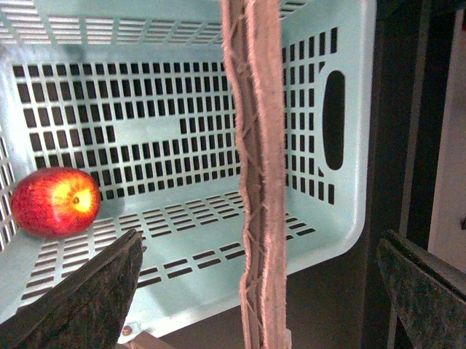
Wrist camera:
Query: If a conveyor moved the apple sideways until it reached the gripper, would it carry the apple right or left in the camera image?
A) left
B) right
Result: B
Query: Where would you grab the apple, its right or left side, to pull it in toward the middle of the image?
A) left
B) right
Result: B
